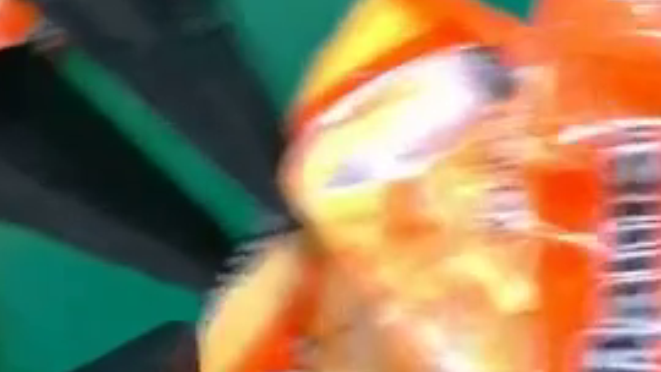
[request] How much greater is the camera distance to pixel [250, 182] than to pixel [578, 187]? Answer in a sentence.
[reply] The depth of pixel [250, 182] exceeds that of pixel [578, 187] by 36 mm.
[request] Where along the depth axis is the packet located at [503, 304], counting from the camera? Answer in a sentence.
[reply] The camera sees the packet located at [503, 304] at a depth of 98 mm.
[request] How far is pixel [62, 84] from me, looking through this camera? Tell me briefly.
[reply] The camera sees pixel [62, 84] at a depth of 168 mm.
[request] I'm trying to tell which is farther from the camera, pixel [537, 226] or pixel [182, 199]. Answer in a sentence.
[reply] Of the two, pixel [537, 226] and pixel [182, 199], the farther is pixel [182, 199].
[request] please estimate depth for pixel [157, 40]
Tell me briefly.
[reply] The z-distance from the camera to pixel [157, 40] is 128 mm.
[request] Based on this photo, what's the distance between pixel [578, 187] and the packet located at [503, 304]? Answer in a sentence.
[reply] distance from pixel [578, 187] to the packet located at [503, 304] is roughly 17 mm
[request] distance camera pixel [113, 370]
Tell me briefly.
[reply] The depth at pixel [113, 370] is 90 mm.
